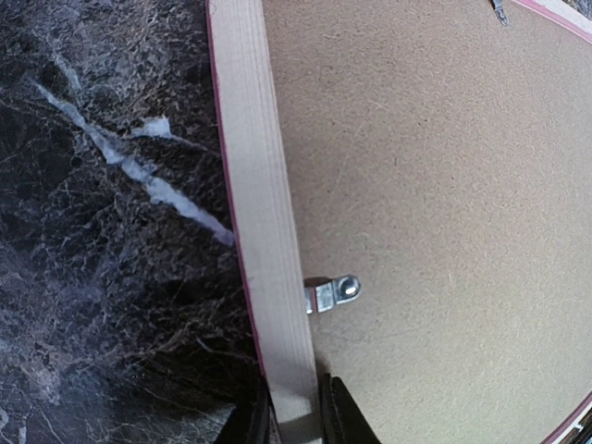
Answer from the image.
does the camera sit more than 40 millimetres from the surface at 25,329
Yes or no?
yes
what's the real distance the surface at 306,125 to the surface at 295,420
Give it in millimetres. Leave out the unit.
95
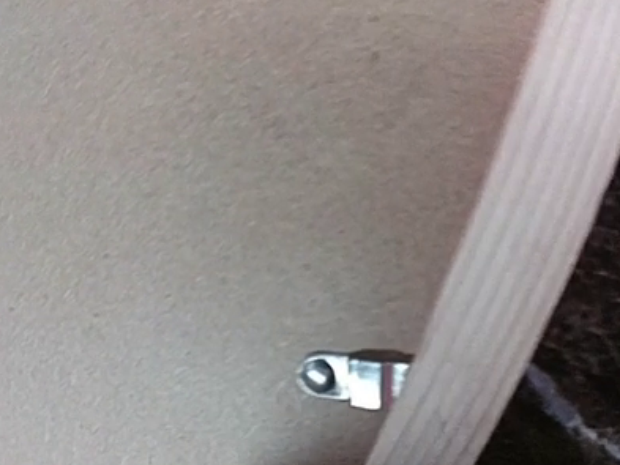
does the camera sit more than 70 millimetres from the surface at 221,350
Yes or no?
yes
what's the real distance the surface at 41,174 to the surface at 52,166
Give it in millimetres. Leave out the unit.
5
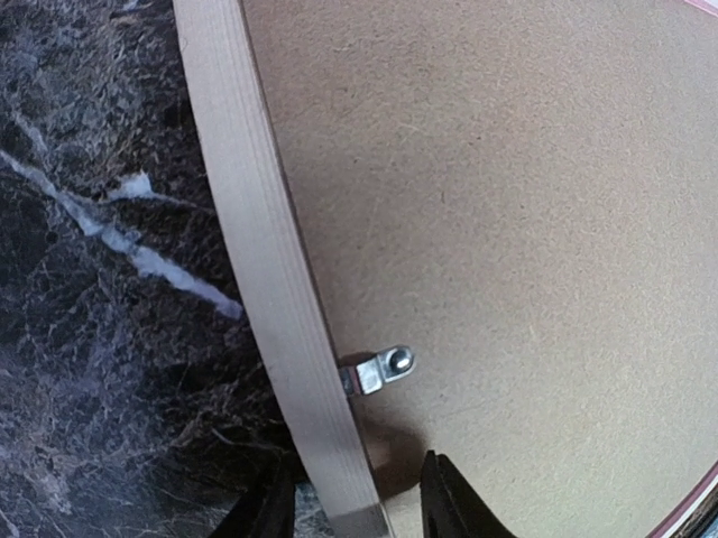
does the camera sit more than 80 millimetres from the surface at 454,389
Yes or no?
yes
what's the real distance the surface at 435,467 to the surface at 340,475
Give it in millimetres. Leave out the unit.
28
